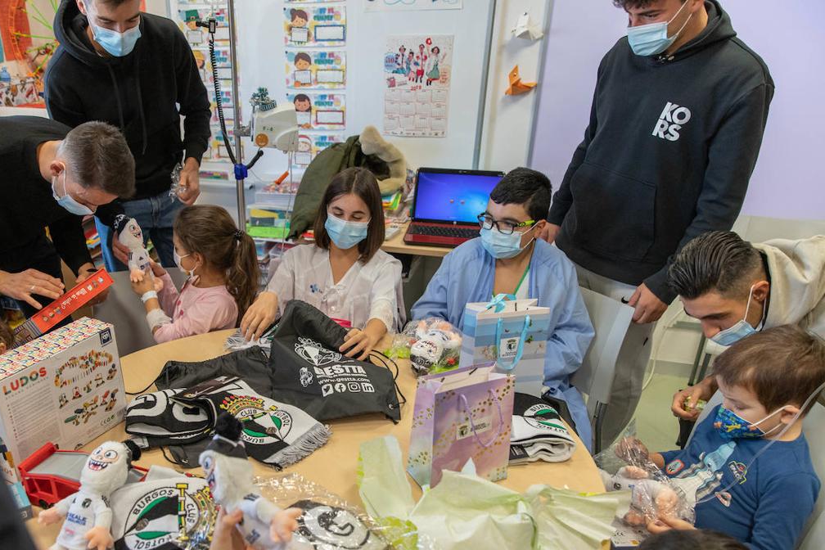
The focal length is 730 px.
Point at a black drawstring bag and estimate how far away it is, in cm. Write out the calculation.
Position in the image: (325, 369)
Endpoints: (276, 332), (398, 421)
Apparent size = sqrt((398 - 276)**2 + (421 - 332)**2) = 151 px
Actual size ~ 32.9 cm
Depth = focal length * actual size / apparent size = 730 * 32.9 / 151 = 159.1 cm
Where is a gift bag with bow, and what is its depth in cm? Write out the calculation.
Position in the image: (462, 423)
Endpoints: (422, 485), (497, 368)
Apparent size = sqrt((497 - 422)**2 + (485 - 368)**2) = 139 px
Actual size ~ 24.5 cm
Depth = focal length * actual size / apparent size = 730 * 24.5 / 139 = 128.7 cm
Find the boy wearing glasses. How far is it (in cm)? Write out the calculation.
Position in the image: (519, 279)
Endpoints: (491, 192), (589, 444)
Apparent size = sqrt((589 - 491)**2 + (444 - 192)**2) = 270 px
Actual size ~ 71.2 cm
Depth = focal length * actual size / apparent size = 730 * 71.2 / 270 = 192.5 cm
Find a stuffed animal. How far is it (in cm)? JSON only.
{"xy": [259, 511], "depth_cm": 96.5}
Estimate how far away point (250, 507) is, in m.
0.969
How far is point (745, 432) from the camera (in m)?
1.454
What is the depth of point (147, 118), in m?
2.328
